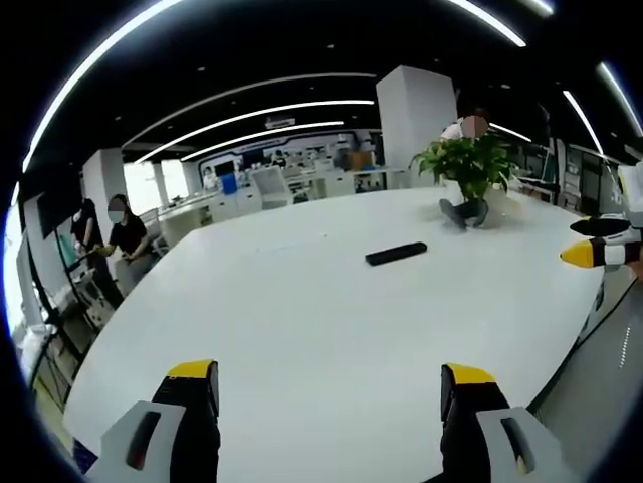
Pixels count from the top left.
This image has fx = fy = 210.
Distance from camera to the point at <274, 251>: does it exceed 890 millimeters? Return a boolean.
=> False
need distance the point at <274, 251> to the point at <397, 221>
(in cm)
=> About 39.3 centimeters
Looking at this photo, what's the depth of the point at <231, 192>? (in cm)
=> About 311.6 centimeters
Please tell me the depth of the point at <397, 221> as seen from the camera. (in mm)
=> About 662 millimeters
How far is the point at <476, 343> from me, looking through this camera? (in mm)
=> About 217 millimeters
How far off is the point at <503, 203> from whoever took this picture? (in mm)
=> About 531 millimeters
